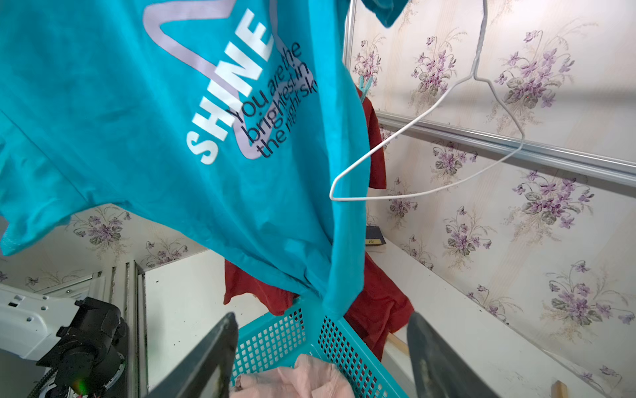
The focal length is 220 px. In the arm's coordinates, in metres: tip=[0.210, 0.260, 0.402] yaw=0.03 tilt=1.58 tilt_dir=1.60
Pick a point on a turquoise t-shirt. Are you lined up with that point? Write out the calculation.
Turquoise t-shirt: pixel (182, 111)
Where the gripper would land if it went straight down: below the picture
Offset right in the picture: about -0.125 m
Offset up in the picture: about 0.142 m
Picture right, in the arm's axes = (cos(yaw), sin(yaw)) = (cos(0.03), sin(0.03)) = (1.000, 0.030)
Picture up, in the arm's axes = (-sin(yaw), cos(yaw)) = (-0.030, 1.000)
Move = offset right * picture right + offset up * picture up = -0.125 * (1.000, 0.030) + 0.142 * (-0.030, 1.000) = (-0.129, 0.138) m
Target = tip + move = (0.210, 0.260) + (-0.129, 0.138) = (0.081, 0.398) m
Length of the move = sqrt((-0.129)^2 + 0.138^2) = 0.189 m
Lined up (within 0.02 m)? 0.189 >= 0.02, so no
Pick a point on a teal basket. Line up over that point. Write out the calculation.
Teal basket: pixel (303, 332)
Where the gripper would land if it went straight down: below the picture
Offset right in the picture: about -0.021 m
Offset up in the picture: about 0.238 m
Picture right, in the arm's axes = (cos(yaw), sin(yaw)) = (cos(0.03), sin(0.03)) = (1.000, 0.030)
Picture up, in the arm's axes = (-sin(yaw), cos(yaw)) = (-0.030, 1.000)
Move = offset right * picture right + offset up * picture up = -0.021 * (1.000, 0.030) + 0.238 * (-0.030, 1.000) = (-0.028, 0.237) m
Target = tip + move = (0.210, 0.260) + (-0.028, 0.237) = (0.182, 0.497) m
Length of the move = sqrt((-0.028)^2 + 0.237^2) = 0.239 m
Lined up already (within 0.02 m)? 0.239 >= 0.02, so no
